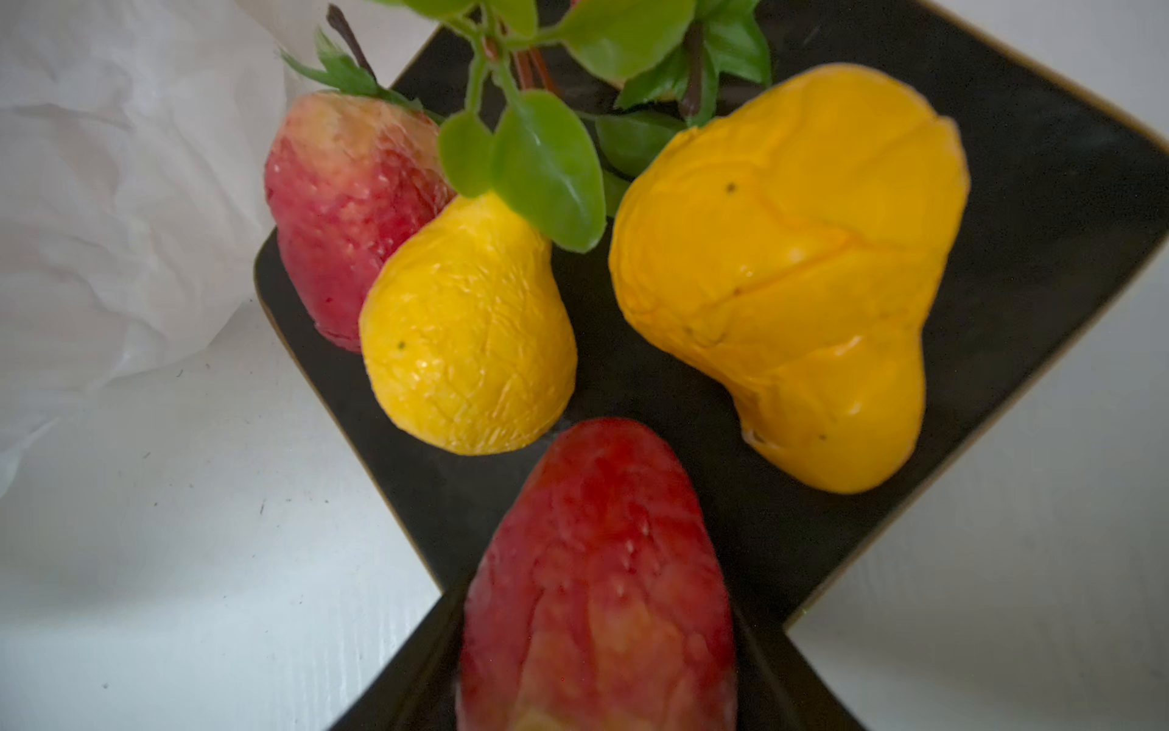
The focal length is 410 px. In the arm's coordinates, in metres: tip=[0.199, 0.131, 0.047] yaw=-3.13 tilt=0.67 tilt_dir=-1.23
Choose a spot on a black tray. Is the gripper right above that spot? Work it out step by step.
Black tray: pixel (1043, 221)
Where the gripper would land: (592, 590)
Gap right in the picture ≈ 0.106 m
Gap up in the picture ≈ 0.080 m
Picture right, in the arm's axes = (cos(yaw), sin(yaw)) = (cos(-3.13), sin(-3.13)) = (-1.000, -0.012)
Picture up, in the arm's axes = (-sin(yaw), cos(yaw)) = (0.012, -1.000)
Move = gap right · picture right + gap up · picture up = 0.106 · (-1.000, -0.012) + 0.080 · (0.012, -1.000) = (-0.105, -0.081) m
Goal = tip + move = (0.199, 0.131) + (-0.105, -0.081) = (0.094, 0.050) m
Length of the move = √((-0.105)² + (-0.081)²) = 0.133 m
Lined up (within 0.02 m)? 0.133 ≥ 0.02, so no
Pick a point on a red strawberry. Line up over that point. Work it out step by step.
Red strawberry: pixel (597, 556)
Where the gripper would land: (592, 590)
Gap right in the picture ≈ 0.007 m
Gap up in the picture ≈ 0.014 m
Picture right, in the arm's axes = (cos(yaw), sin(yaw)) = (cos(-3.13), sin(-3.13)) = (-1.000, -0.012)
Picture up, in the arm's axes = (-sin(yaw), cos(yaw)) = (0.012, -1.000)
Move = gap right · picture right + gap up · picture up = 0.007 · (-1.000, -0.012) + 0.014 · (0.012, -1.000) = (-0.007, -0.014) m
Goal = tip + move = (0.199, 0.131) + (-0.007, -0.014) = (0.192, 0.117) m
Length of the move = √((-0.007)² + (-0.014)²) = 0.016 m
Lined up before moving (within 0.02 m)? 0.016 < 0.02, so yes
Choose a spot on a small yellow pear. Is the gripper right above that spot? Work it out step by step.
Small yellow pear: pixel (467, 329)
Where the gripper would land: (592, 590)
Gap right in the picture ≈ -0.022 m
Gap up in the picture ≈ 0.054 m
Picture right, in the arm's axes = (cos(yaw), sin(yaw)) = (cos(-3.13), sin(-3.13)) = (-1.000, -0.012)
Picture up, in the arm's axes = (-sin(yaw), cos(yaw)) = (0.012, -1.000)
Move = gap right · picture right + gap up · picture up = -0.022 · (-1.000, -0.012) + 0.054 · (0.012, -1.000) = (0.023, -0.054) m
Goal = tip + move = (0.199, 0.131) + (0.023, -0.054) = (0.222, 0.077) m
Length of the move = √(0.023² + (-0.054)²) = 0.059 m
Lined up (within 0.02 m)? 0.059 ≥ 0.02, so no
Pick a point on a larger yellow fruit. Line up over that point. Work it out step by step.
Larger yellow fruit: pixel (796, 271)
Where the gripper would land: (592, 590)
Gap right in the picture ≈ 0.040 m
Gap up in the picture ≈ 0.057 m
Picture right, in the arm's axes = (cos(yaw), sin(yaw)) = (cos(-3.13), sin(-3.13)) = (-1.000, -0.012)
Picture up, in the arm's axes = (-sin(yaw), cos(yaw)) = (0.012, -1.000)
Move = gap right · picture right + gap up · picture up = 0.040 · (-1.000, -0.012) + 0.057 · (0.012, -1.000) = (-0.039, -0.057) m
Goal = tip + move = (0.199, 0.131) + (-0.039, -0.057) = (0.160, 0.074) m
Length of the move = √((-0.039)² + (-0.057)²) = 0.069 m
Lined up before moving (within 0.02 m)? 0.069 ≥ 0.02, so no
